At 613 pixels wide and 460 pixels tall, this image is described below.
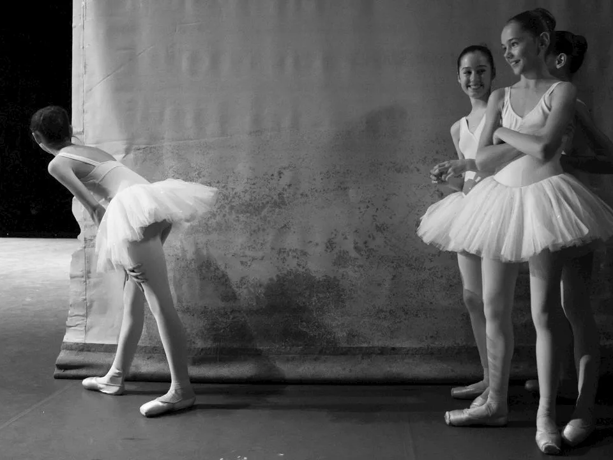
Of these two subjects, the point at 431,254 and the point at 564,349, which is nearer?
the point at 564,349

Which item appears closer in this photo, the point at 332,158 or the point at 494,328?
the point at 494,328

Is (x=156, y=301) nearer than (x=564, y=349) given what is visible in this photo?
No

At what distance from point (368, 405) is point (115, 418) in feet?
3.37

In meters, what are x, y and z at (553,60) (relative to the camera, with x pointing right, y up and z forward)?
(0.92, 0.63, 2.40)

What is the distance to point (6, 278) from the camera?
6.51 meters

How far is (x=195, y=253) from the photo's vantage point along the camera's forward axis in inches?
126

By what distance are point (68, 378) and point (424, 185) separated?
1.94 meters

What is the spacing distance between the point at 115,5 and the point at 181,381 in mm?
1805

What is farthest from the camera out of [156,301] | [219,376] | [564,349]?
[219,376]

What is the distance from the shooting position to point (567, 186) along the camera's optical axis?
2.10 metres

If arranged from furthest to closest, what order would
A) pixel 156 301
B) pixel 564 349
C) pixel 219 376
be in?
pixel 219 376 → pixel 156 301 → pixel 564 349

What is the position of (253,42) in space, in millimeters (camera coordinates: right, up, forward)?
(-250, 892, 3116)

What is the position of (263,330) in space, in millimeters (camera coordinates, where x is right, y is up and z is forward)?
(-208, -486, 3158)

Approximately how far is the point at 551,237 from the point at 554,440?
0.70 metres

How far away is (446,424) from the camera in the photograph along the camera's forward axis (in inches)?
98.1

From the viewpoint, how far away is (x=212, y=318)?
3185 millimetres

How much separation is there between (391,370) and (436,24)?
1.63 meters

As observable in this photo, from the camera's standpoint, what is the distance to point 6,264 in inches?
299

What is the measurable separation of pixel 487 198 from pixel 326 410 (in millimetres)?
1115

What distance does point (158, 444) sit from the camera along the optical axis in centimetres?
230

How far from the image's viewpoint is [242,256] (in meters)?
3.17

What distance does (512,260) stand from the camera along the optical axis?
6.83 ft
